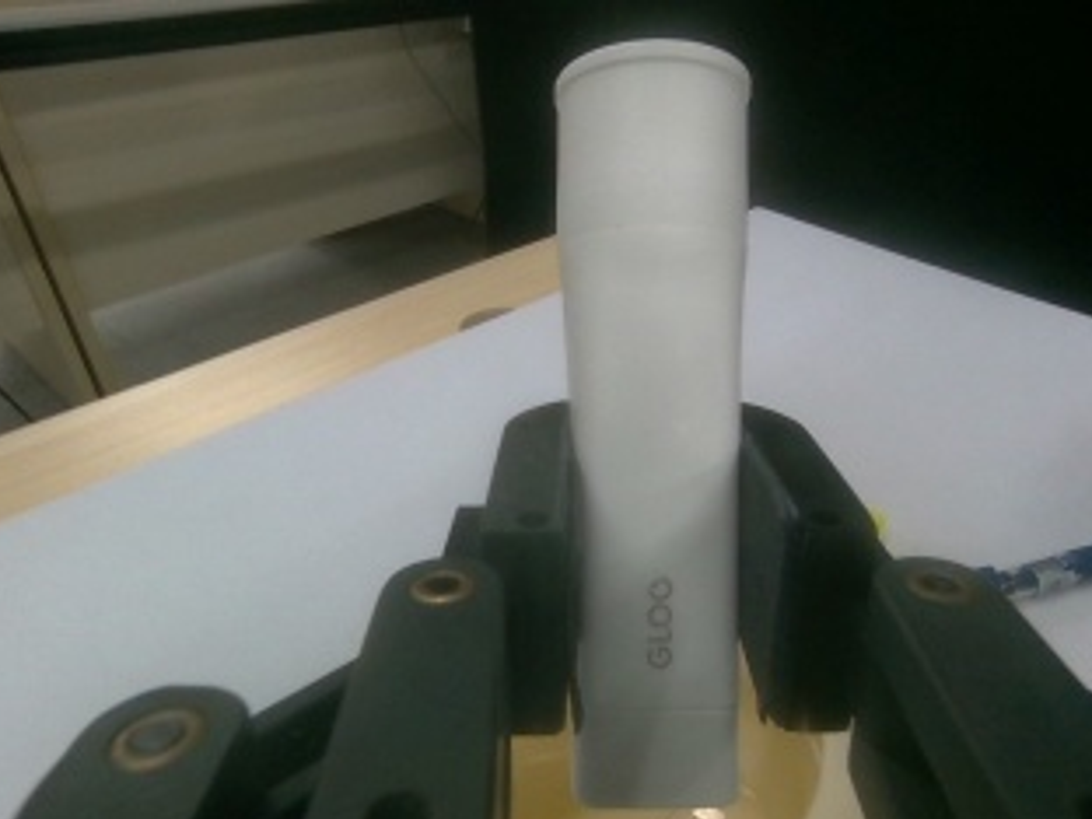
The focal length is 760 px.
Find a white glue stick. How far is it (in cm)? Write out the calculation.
Position in the image: (652, 96)
Opposite edges: (572, 425), (736, 425)
Size in pixels = 736 - 572 = 164 px
True size: about 2.0 cm
Depth = focal length * true size / size in pixels = 760 * 2.0 / 164 = 9.3 cm
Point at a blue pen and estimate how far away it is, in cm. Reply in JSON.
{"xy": [1055, 572], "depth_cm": 28.0}
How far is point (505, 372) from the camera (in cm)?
39.9
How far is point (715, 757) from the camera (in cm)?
9.2
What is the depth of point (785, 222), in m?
0.565
